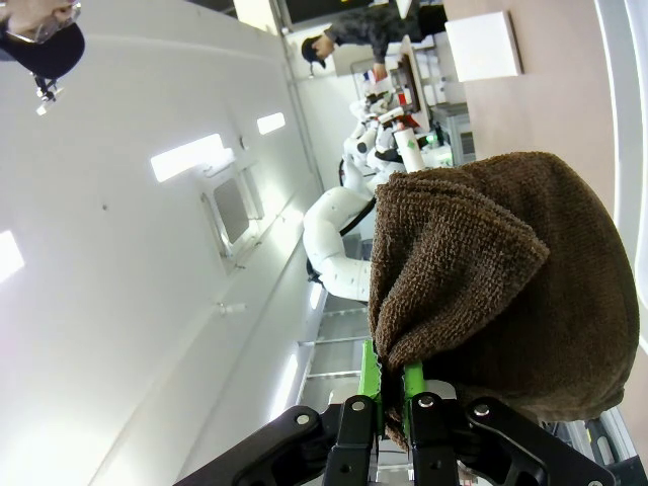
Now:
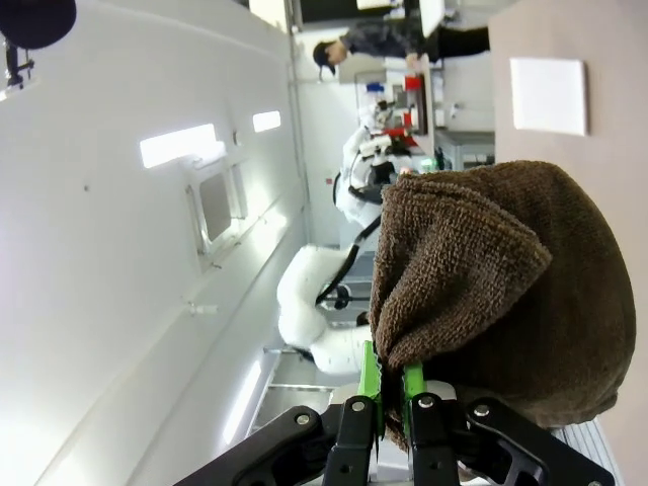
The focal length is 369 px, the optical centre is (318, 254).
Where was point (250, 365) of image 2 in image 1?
[286, 358]
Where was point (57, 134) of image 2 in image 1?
[71, 161]
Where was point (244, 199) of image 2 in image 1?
[259, 200]
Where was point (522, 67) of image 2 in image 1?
[456, 28]
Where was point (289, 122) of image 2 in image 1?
[293, 120]
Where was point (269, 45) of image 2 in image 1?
[262, 49]
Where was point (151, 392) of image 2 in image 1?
[191, 392]
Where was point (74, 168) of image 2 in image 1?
[91, 190]
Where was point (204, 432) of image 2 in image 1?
[247, 428]
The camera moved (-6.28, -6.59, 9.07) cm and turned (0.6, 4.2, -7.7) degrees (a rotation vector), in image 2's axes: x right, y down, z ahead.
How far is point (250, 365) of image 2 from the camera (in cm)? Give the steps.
Match in image 1: (286, 358)
Lens distortion: small
Without the rotation = (286, 358) rotated by (-0.6, -4.2, 7.7) degrees = (244, 356)
Disparity in y = 356 - 365 = -9 px, too small to triangulate
Depth by eye: about 361.0 cm
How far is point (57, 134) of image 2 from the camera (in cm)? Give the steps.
Match in image 1: (71, 161)
Lens distortion: too large to triangulate
Depth by eye: about 144.6 cm
